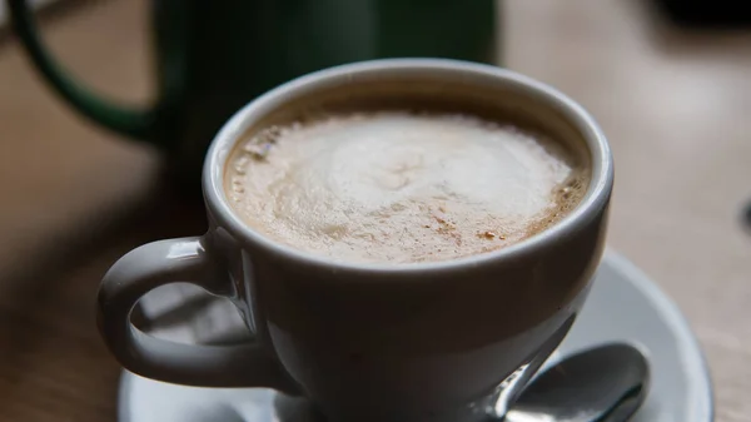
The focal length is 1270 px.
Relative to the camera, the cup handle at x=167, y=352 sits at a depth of 28.1 centimeters.
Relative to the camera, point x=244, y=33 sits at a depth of 35.1 centimeters.
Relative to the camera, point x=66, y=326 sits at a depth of 33.2 centimeters.
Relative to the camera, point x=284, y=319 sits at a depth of 26.3 centimeters.
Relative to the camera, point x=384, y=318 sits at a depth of 25.3 centimeters.
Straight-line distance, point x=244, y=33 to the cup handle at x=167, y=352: 10.7 centimeters.
